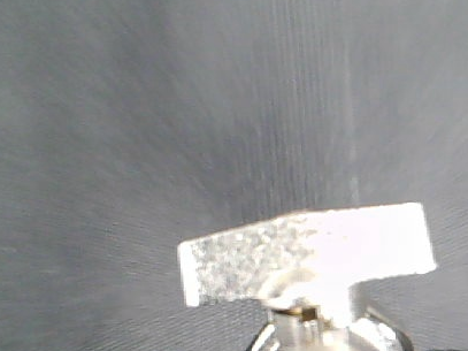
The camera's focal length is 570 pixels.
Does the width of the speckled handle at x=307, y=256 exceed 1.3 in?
No

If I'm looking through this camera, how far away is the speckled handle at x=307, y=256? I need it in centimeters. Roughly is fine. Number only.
10

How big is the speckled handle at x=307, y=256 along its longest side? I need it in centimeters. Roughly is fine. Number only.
5

